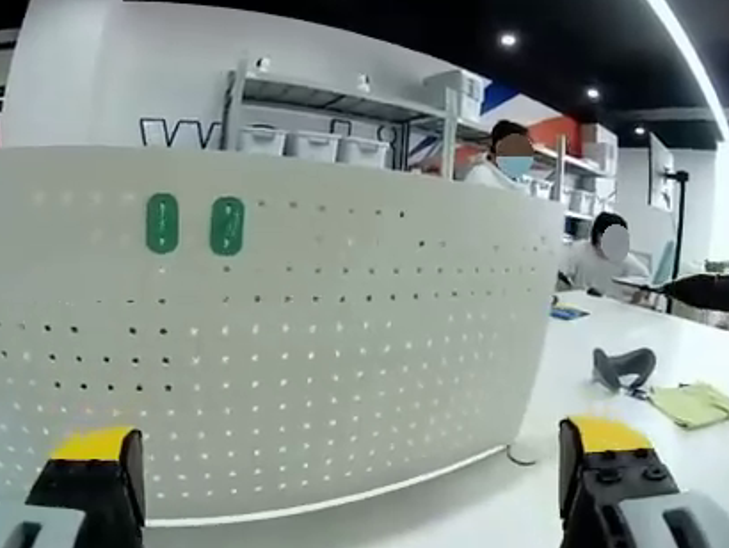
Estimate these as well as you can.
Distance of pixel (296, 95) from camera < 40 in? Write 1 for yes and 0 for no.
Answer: 0
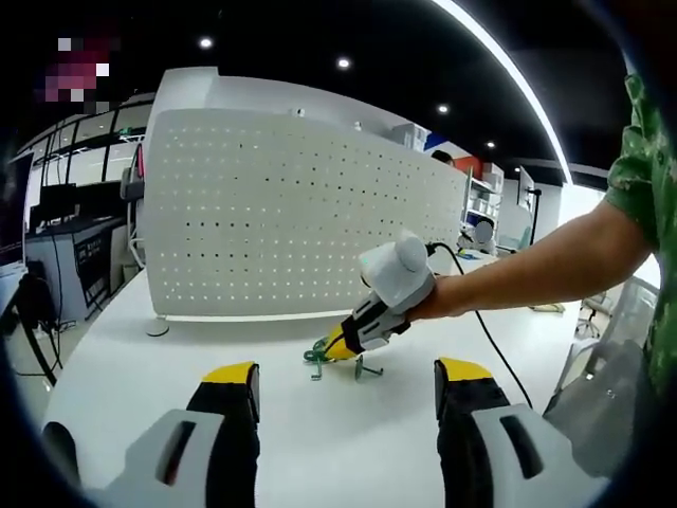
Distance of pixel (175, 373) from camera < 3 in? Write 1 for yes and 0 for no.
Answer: 0
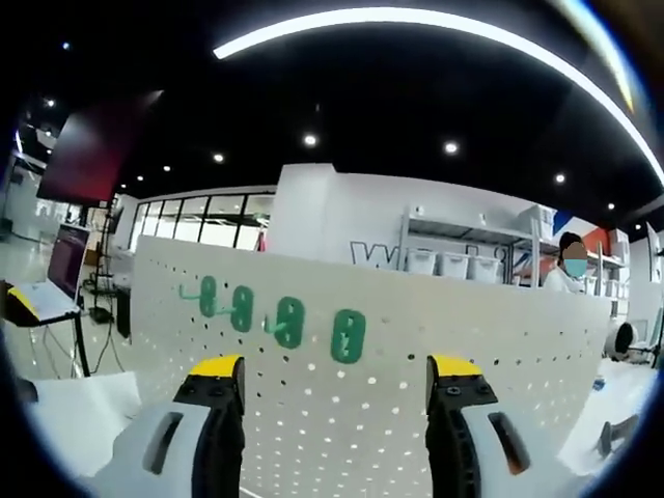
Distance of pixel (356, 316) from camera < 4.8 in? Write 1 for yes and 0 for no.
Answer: 0
